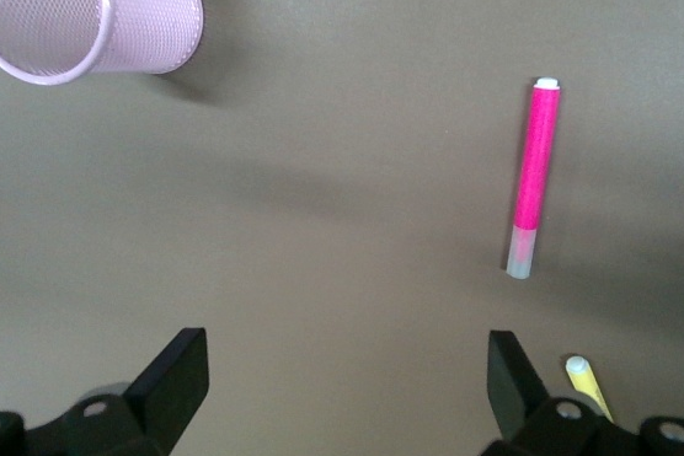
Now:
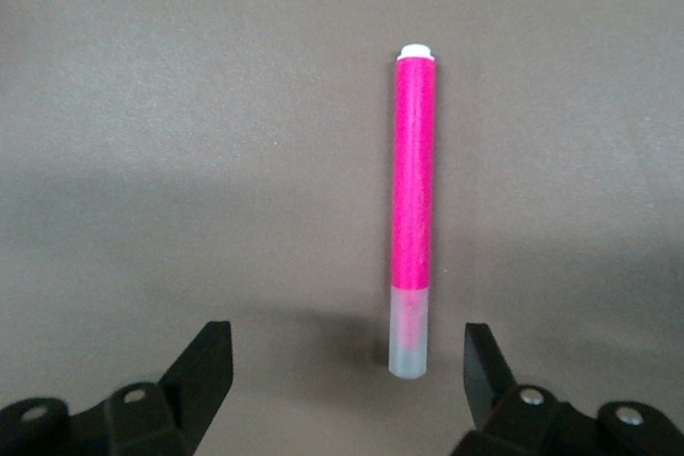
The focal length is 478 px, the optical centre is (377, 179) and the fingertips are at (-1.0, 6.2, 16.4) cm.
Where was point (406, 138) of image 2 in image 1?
[535, 139]
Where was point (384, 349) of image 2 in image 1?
[504, 260]
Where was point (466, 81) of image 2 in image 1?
[579, 100]
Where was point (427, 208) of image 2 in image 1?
[542, 182]
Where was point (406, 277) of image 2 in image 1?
[524, 222]
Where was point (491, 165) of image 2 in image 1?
[587, 156]
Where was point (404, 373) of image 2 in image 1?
[515, 275]
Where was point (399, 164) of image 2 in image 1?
[528, 155]
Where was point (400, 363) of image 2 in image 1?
[514, 269]
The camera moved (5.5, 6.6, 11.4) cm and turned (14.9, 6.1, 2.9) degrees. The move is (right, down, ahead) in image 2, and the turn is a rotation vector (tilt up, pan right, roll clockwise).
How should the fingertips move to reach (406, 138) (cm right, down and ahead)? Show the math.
Same point in image 1: (535, 139)
Lens distortion: small
Corrected for the turn = (535, 139) rotated by (-14.9, -6.1, -2.9) degrees = (482, 257)
Shift in y = 257 − 138 = 119 px
Pixels from centre = 257 − 179 = 78 px
Depth = (focal length × move down − pixels from centre × move ahead) ÷ shift = (478 × 6.6 − 78 × 11.4) ÷ 119 = (3154.8 − 889.2) ÷ 119 = 2265.6 ÷ 119 = 19.0 cm
Right of the camera = (x − centre x) × depth ÷ focal length = (406 − 377) × 19.0 ÷ 478 = 1.2 cm
Down from the camera = (y − centre y) × depth ÷ focal length = (138 − 179) × 19.0 ÷ 478 = -1.6 cm
Offset = (right, down, depth) − fingertips = (1.2, -1.6, 19.0) − (-1.0, 6.2, 16.4) = (2.2, -7.8, 2.6) cm
Between the fingers? no
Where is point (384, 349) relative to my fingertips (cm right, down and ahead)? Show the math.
Same point in image 1: (504, 260)
Lens distortion: small
Corrected for the turn = (504, 260) rotated by (-14.9, -6.1, -2.9) degrees = (466, 387)
Shift in x = 466 − 384 = 82 px
Pixels from centre = 466 − 377 = 89 px
Depth = (focal length × move right − pixels from centre × move ahead) ÷ shift = (478 × 5.5 − 89 × 11.4) ÷ 82 = (2629 − 1014.6) ÷ 82 = 1614.4 ÷ 82 = 19.7 cm
Right of the camera = (x − centre x) × depth ÷ focal length = (384 − 377) × 19.7 ÷ 478 = 0.3 cm
Down from the camera = (y − centre y) × depth ÷ focal length = (349 − 179) × 19.7 ÷ 478 = 7.0 cm
Offset = (right, down, depth) − fingertips = (0.3, 7.0, 19.7) − (-1.0, 6.2, 16.4) = (1.3, 0.8, 3.3) cm
Between the fingers? no
